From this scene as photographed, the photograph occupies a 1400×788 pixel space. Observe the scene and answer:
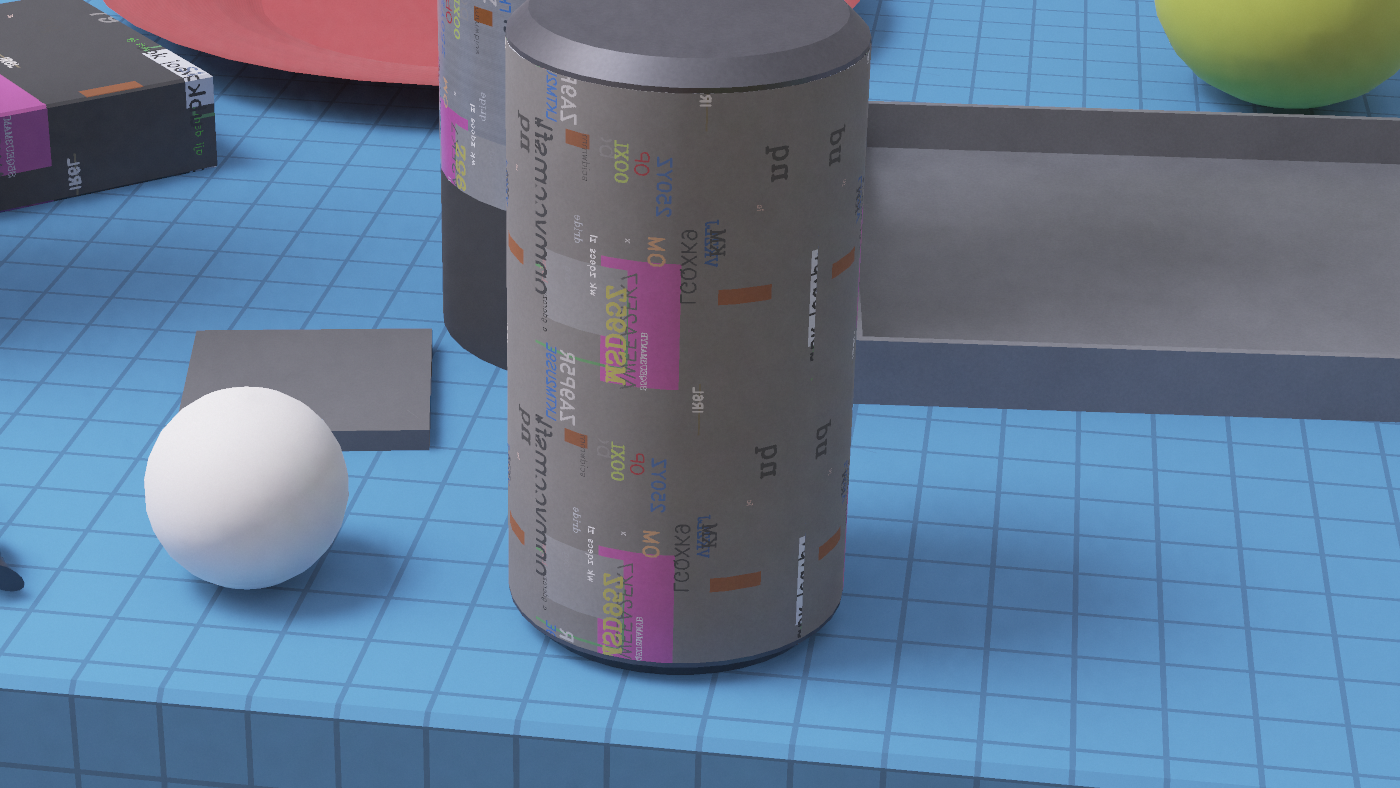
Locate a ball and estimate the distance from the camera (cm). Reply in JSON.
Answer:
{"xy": [246, 487], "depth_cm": 53.0}

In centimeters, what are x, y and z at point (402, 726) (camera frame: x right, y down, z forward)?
(-5.5, 6.1, 51.3)

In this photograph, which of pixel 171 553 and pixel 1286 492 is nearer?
pixel 171 553

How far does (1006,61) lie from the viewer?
868 mm

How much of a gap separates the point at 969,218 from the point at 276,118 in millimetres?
207

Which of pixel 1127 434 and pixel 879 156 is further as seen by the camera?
pixel 879 156

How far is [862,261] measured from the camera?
708 mm

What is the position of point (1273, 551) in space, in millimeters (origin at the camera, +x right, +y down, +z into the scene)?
(119, 33, 578)

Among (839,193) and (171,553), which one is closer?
(839,193)

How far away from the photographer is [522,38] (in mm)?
492

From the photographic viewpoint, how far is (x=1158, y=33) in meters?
0.898

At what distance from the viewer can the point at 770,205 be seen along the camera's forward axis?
48.6 centimetres

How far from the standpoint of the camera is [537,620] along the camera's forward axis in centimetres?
53.3

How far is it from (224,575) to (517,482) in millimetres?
61

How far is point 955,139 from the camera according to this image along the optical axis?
78.4 cm

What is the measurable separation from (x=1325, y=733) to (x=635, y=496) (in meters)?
0.135

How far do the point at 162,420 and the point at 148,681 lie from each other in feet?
0.371

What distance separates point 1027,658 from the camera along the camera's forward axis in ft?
1.759
